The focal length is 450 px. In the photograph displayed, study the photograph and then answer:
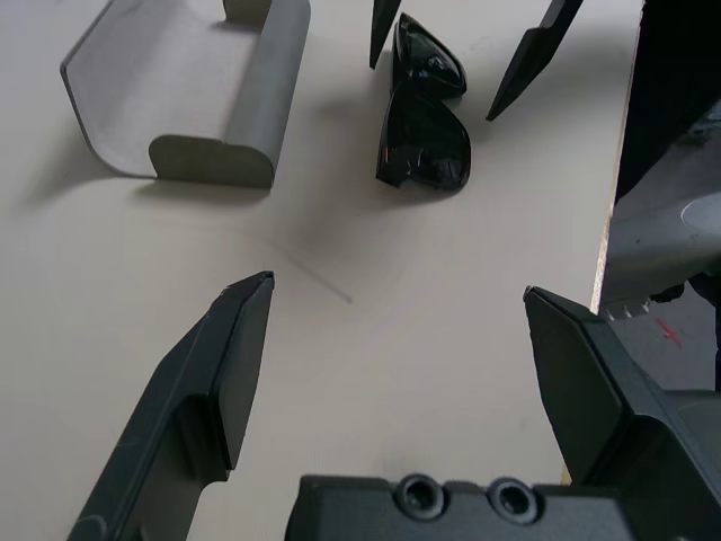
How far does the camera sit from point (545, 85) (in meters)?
0.304

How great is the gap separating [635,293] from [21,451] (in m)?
0.464

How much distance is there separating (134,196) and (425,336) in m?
0.153

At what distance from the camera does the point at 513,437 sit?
0.173 meters

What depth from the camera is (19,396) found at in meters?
0.159

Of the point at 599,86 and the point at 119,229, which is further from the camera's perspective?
the point at 599,86

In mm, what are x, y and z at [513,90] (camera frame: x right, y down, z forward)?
(88, -106, 254)

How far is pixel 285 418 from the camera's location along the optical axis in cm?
16.6

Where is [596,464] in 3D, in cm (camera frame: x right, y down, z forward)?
(4.5, 3.6, 8.3)

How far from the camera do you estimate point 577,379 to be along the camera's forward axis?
93 mm

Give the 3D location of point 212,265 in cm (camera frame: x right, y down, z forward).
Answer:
(-6.6, -0.4, 19.8)

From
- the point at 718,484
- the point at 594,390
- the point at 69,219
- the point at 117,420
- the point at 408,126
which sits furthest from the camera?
the point at 408,126

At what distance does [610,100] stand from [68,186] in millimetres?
334

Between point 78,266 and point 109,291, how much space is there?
2.0 centimetres

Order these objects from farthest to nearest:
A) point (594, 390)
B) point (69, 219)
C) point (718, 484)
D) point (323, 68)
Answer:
point (323, 68) > point (69, 219) > point (594, 390) > point (718, 484)

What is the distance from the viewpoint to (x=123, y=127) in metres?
0.231

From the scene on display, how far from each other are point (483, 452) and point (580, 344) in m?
0.093

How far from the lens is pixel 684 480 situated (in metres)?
0.068

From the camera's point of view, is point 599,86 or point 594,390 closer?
point 594,390

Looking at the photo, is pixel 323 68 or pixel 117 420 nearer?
pixel 117 420

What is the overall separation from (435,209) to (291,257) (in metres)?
0.081

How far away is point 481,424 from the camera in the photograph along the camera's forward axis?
0.174m

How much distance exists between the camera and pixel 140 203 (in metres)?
0.211
